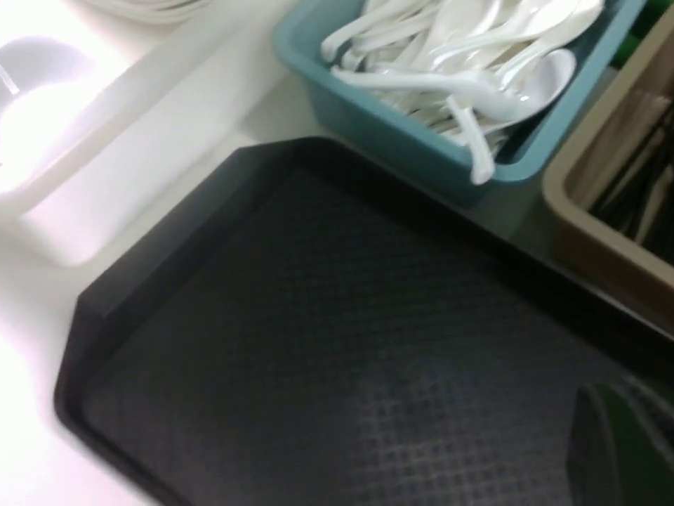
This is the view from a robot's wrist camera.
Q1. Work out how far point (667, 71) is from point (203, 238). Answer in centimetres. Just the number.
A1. 44.1

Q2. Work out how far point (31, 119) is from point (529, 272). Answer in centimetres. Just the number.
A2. 41.1

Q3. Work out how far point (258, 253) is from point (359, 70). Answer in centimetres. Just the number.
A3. 17.7

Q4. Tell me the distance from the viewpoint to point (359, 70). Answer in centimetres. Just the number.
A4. 53.7

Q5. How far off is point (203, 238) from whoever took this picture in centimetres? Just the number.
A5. 48.5

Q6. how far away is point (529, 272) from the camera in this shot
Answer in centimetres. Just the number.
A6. 49.8

